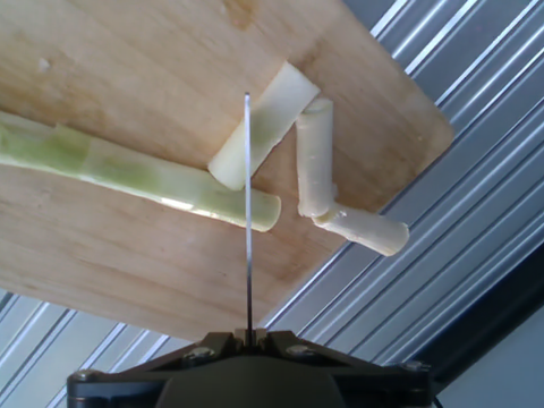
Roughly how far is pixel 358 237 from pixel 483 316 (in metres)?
0.249

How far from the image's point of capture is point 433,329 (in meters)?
0.533

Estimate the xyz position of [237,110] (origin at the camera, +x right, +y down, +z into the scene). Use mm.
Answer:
(-18, -49, 269)

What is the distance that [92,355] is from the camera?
0.359 meters

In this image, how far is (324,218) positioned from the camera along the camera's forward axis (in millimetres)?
330

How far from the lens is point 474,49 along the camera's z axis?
0.321m

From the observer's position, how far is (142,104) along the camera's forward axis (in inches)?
9.73

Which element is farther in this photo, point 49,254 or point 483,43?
point 483,43

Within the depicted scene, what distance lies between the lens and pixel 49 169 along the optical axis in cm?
23.3

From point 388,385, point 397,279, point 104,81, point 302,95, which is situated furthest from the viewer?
point 397,279

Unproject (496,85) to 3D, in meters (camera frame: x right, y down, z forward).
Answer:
(0.151, -0.080, 0.348)

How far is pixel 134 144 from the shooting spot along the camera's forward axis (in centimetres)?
25.8

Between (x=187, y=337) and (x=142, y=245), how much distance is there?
0.102 meters

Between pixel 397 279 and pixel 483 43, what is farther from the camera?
pixel 397 279

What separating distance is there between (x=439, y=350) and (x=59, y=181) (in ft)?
1.408

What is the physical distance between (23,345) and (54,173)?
0.140 metres

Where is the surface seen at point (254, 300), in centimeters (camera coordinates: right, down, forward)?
(-1.3, 7.1, 37.6)

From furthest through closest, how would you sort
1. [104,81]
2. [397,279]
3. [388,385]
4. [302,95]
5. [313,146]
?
[397,279] → [313,146] → [302,95] → [104,81] → [388,385]

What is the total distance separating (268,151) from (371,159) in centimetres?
7.7

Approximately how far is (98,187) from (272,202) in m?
0.101

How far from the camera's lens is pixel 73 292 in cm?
30.7

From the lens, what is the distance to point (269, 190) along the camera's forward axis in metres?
0.313

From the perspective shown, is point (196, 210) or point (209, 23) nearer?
point (209, 23)
